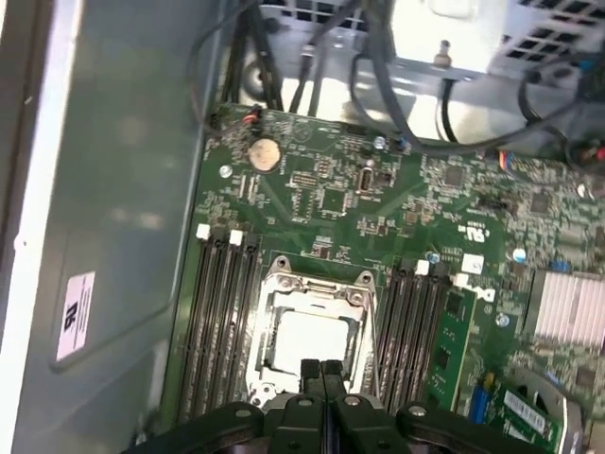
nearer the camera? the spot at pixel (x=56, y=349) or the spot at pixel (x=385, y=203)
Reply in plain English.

That's the spot at pixel (x=56, y=349).

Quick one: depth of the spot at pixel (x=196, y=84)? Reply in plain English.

The spot at pixel (x=196, y=84) sits about 21.3 centimetres away.

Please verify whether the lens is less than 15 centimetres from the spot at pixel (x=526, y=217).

no

